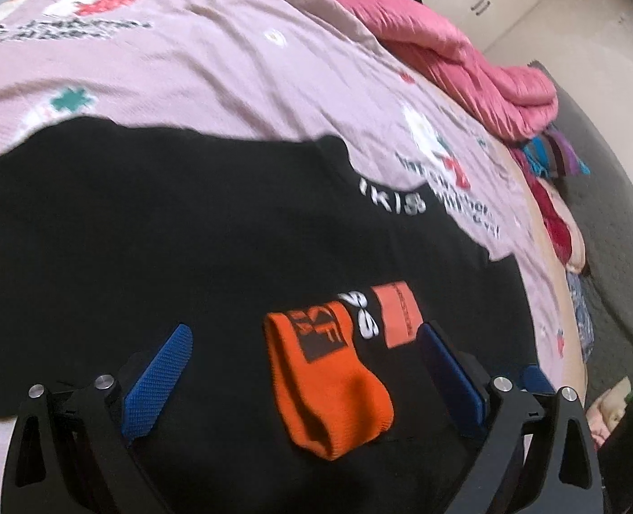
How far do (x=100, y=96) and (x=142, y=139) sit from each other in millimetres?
76

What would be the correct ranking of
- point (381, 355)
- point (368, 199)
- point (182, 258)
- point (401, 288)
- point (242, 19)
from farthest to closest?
point (242, 19) → point (368, 199) → point (401, 288) → point (381, 355) → point (182, 258)

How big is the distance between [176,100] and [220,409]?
20.8 cm

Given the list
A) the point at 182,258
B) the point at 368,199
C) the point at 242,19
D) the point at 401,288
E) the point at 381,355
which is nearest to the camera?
the point at 182,258

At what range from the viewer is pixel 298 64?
10.91 inches

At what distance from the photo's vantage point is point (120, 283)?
0.328 feet

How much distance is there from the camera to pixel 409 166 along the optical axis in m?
0.313

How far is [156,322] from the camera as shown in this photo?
10.3 cm

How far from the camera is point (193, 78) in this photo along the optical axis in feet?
0.596

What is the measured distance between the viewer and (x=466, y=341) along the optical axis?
22.1 cm

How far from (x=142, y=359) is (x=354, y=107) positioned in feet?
1.095

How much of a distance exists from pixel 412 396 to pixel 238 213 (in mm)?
164

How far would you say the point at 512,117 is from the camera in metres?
0.874

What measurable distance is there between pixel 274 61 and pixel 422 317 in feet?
0.971

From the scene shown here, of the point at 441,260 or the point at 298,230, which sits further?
the point at 441,260

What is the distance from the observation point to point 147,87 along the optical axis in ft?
0.513

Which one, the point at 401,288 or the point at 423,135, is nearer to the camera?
the point at 401,288

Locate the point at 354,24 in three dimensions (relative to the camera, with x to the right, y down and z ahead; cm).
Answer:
(8.9, -48.3, 42.5)

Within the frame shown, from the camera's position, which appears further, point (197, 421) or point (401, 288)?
point (401, 288)

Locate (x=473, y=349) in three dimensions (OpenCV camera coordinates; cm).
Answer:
(14.7, 8.7, 22.1)

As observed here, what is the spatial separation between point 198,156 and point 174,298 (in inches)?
3.51

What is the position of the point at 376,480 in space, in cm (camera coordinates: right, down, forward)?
(3.9, 13.9, 12.8)

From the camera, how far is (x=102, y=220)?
0.103 metres
